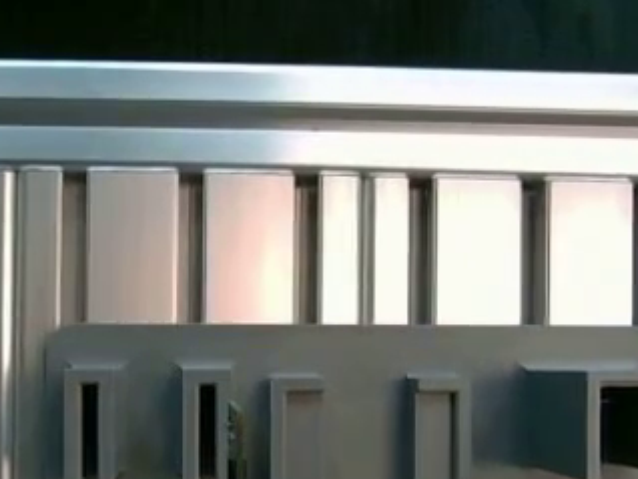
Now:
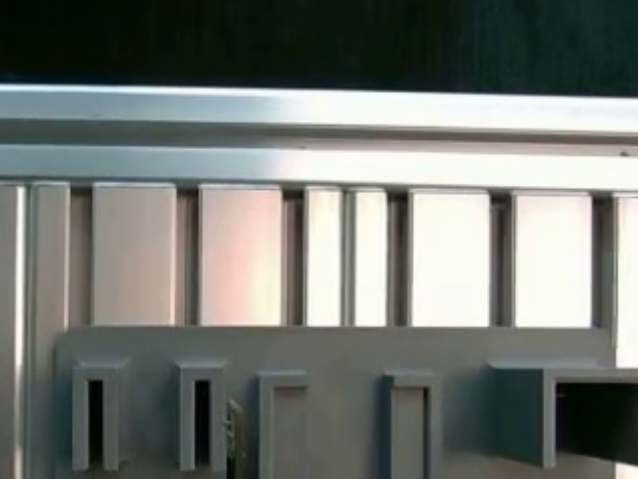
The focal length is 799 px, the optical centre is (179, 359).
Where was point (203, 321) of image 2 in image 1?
[208, 319]
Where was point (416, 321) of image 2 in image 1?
[440, 319]
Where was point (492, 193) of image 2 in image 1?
[523, 179]
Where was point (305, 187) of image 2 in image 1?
[320, 172]
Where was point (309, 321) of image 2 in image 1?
[324, 319]
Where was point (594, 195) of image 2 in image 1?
[635, 181]
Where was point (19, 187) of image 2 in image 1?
[6, 172]
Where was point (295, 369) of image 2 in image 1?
[310, 372]
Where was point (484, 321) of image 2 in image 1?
[515, 319]
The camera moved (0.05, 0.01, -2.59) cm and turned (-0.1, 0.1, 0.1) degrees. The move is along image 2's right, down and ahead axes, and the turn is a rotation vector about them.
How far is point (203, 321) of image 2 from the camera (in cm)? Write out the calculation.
In image 1: (208, 319)
Lens distortion: small
Corrected for the turn = (208, 319) rotated by (0.1, -0.1, -0.1) degrees = (207, 318)
Disparity in x = 207 - 203 = 4 px, too small to triangulate
Depth ≈ 29.6 cm
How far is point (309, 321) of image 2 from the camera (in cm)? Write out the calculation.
In image 1: (324, 319)
Lens distortion: small
Corrected for the turn = (324, 319) rotated by (0.1, -0.1, -0.1) degrees = (323, 317)
Disparity in x = 323 - 309 = 14 px
Pixels from centre = 323 - 179 = 144 px
Depth = (focal length · move right - pixels from centre · move ahead) / disparity = (799 · 0.05 - 144 · (-2.59)) / 14 = (39.95 - (-372.96)) / 14 = 412.91 / 14 = 29.5 cm
